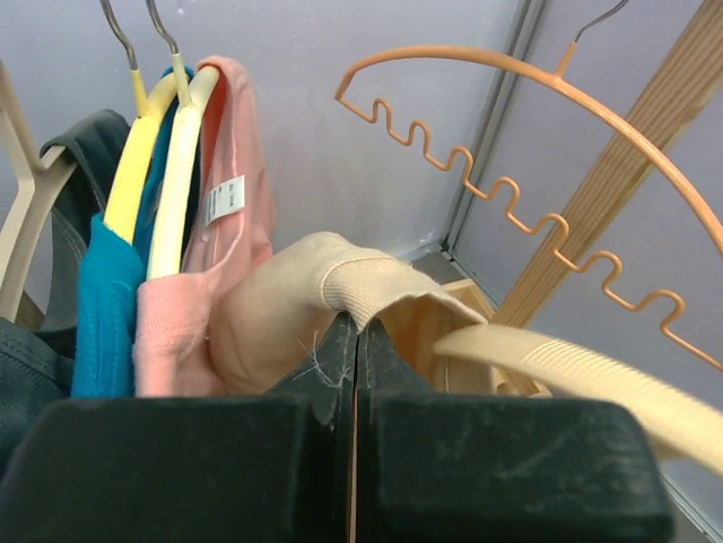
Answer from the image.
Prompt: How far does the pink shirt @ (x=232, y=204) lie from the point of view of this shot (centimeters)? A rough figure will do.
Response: It's 23 centimeters away.

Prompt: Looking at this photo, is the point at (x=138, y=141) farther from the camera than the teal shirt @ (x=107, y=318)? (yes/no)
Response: yes

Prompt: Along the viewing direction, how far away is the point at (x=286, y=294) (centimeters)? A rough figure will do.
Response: 16 centimeters.

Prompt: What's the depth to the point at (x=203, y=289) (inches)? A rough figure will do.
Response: Estimated at 7 inches.

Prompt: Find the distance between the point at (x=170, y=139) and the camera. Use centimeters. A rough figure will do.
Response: The point at (x=170, y=139) sits about 21 centimeters away.

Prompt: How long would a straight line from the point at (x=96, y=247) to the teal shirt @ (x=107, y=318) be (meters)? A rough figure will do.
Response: Best guess: 0.03 meters.

